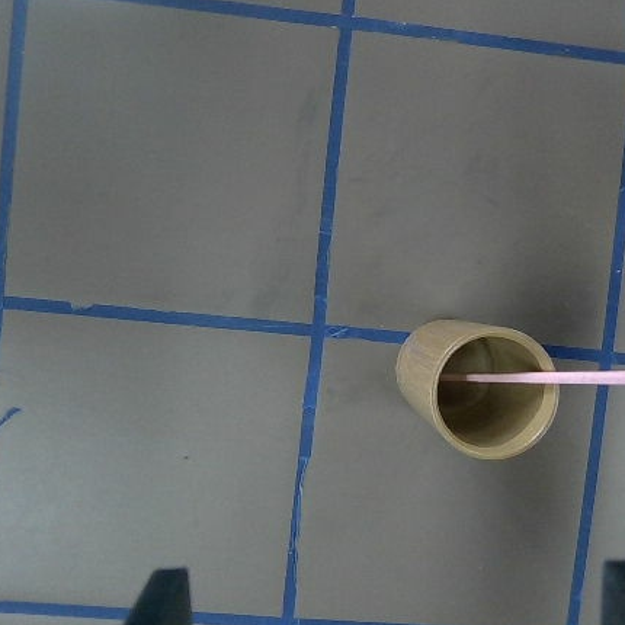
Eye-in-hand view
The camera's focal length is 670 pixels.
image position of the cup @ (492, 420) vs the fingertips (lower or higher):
higher
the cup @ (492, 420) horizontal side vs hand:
right
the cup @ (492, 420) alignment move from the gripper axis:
9.3 cm to the right; 3.2 cm down
